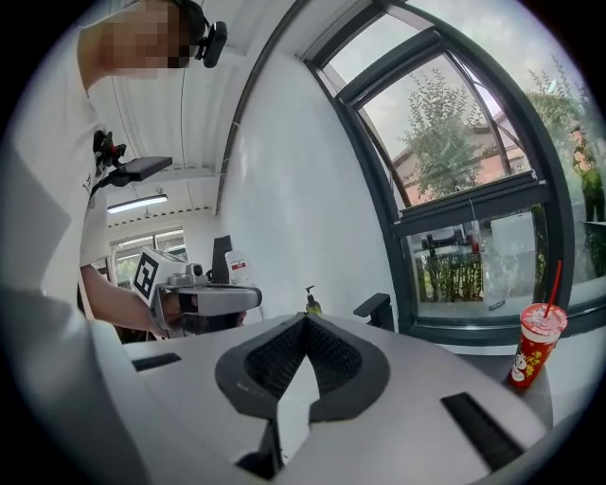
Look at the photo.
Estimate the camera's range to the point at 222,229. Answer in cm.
316.2 centimetres, roughly.

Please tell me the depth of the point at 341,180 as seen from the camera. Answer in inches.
Somewhere near 20.4 inches.

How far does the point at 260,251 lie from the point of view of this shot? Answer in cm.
About 134.1 centimetres from the camera.

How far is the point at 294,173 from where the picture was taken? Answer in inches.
Roughly 28.4 inches.

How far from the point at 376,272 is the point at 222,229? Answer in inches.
Just about 138.2 inches.

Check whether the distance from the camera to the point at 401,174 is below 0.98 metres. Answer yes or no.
yes

